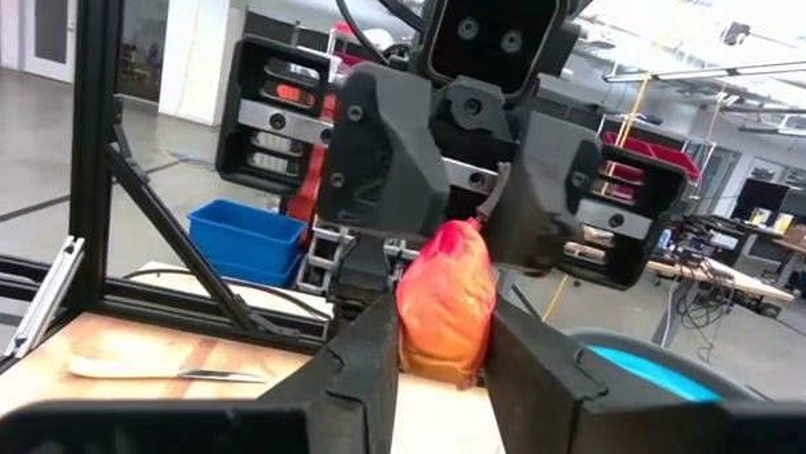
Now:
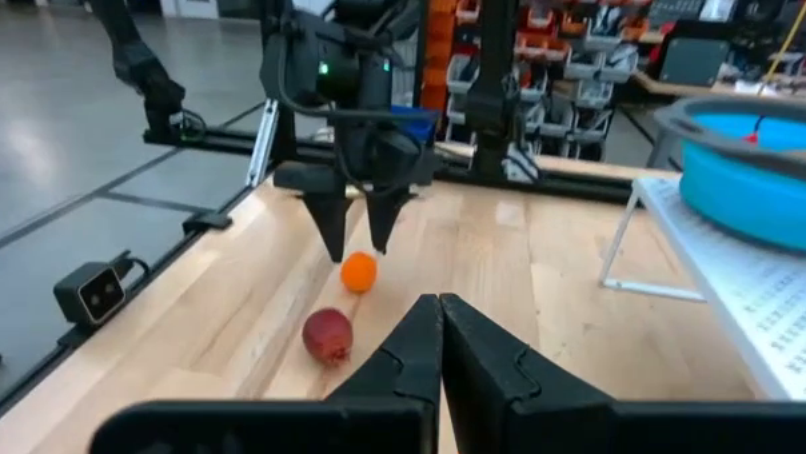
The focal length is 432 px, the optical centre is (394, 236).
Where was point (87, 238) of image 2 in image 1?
out of view
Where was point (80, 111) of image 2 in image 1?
out of view
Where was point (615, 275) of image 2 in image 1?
out of view
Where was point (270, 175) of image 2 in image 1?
[55, 335]
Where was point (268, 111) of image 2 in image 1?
[68, 249]
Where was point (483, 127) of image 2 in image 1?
[346, 298]
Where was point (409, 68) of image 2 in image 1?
[280, 175]
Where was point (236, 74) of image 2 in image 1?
hidden
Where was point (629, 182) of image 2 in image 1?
hidden
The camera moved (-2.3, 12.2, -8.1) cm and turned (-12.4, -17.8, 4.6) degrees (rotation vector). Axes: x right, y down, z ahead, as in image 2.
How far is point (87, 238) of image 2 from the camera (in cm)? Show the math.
In image 1: out of view, so can't triangulate
Estimated depth: about 198.9 cm
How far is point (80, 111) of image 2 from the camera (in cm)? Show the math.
In image 1: out of view, so can't triangulate
Estimated depth: about 346.4 cm
